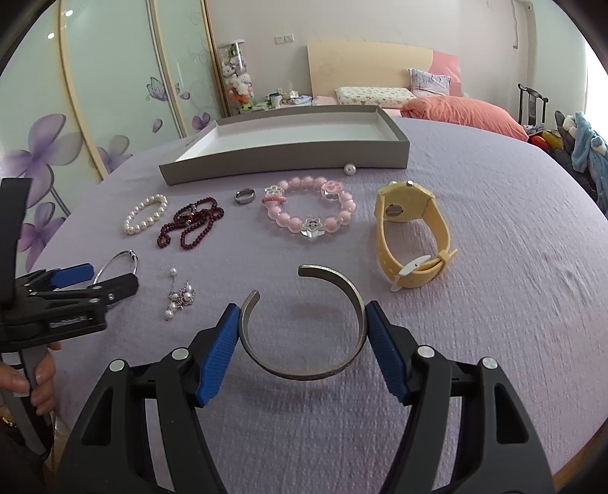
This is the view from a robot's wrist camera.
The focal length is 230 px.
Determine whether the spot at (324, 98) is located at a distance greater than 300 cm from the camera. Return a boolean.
False
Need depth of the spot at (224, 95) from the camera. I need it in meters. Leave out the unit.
1.865
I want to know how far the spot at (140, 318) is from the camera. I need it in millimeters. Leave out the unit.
143
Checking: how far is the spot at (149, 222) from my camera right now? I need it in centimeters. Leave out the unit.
22.6
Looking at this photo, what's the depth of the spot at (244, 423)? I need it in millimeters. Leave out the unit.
92
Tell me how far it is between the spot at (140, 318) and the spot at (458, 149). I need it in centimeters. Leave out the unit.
44.7
